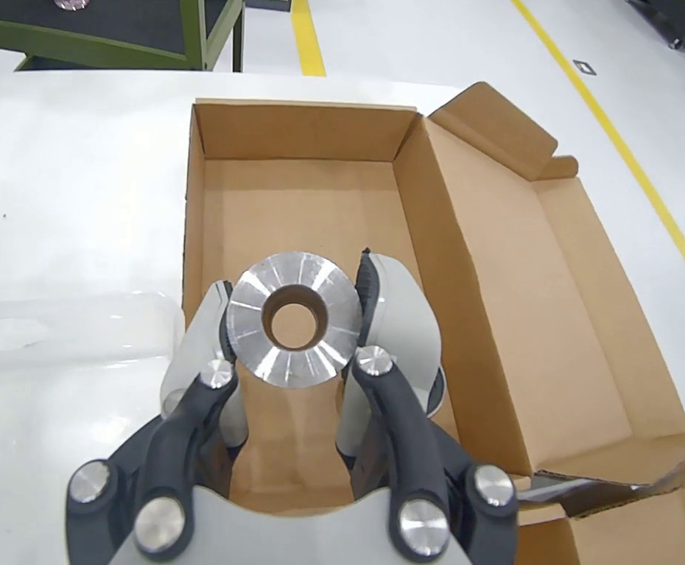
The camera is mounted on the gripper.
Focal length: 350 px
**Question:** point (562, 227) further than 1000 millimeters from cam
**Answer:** No.

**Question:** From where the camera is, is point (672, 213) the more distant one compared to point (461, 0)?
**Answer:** No.

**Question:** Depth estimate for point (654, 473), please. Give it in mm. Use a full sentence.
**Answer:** From the lens, point (654, 473) is about 218 millimeters away.

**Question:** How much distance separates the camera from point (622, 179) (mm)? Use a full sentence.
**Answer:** Point (622, 179) is at a depth of 1562 millimeters.

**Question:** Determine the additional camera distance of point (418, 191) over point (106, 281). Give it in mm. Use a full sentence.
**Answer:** The depth of point (418, 191) exceeds that of point (106, 281) by 68 millimeters.

